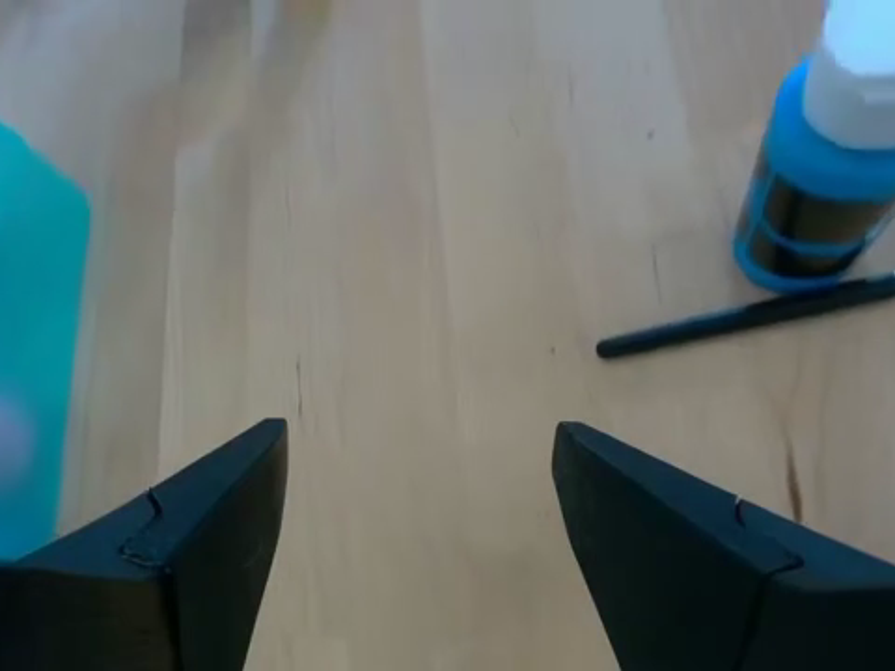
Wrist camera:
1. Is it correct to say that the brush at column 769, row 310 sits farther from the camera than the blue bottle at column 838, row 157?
yes
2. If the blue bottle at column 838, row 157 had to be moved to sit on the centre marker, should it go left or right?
left
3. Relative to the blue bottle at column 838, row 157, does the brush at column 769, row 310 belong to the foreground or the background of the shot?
the background
